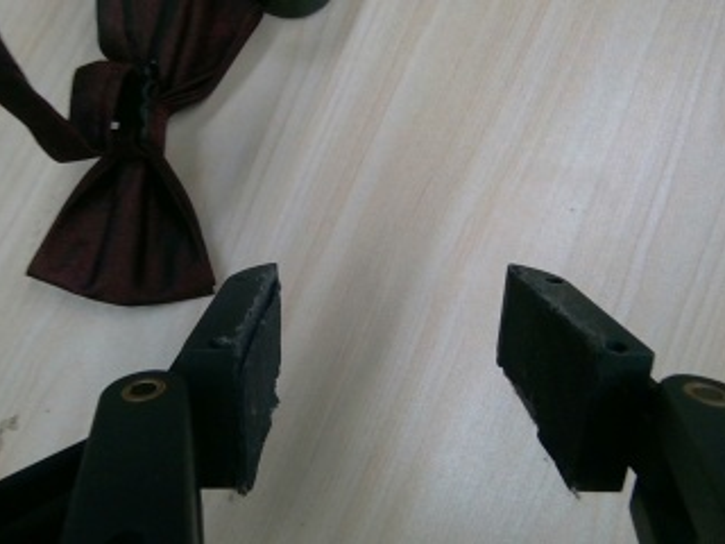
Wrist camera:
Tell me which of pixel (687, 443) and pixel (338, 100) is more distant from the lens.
Pixel (338, 100).
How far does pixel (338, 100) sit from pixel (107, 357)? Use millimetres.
124 mm.
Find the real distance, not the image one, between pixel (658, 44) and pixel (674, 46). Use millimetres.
6 mm.
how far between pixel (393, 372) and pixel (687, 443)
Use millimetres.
118 mm.
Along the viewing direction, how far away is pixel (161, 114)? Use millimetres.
166 mm.
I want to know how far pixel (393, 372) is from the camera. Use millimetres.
173 mm.
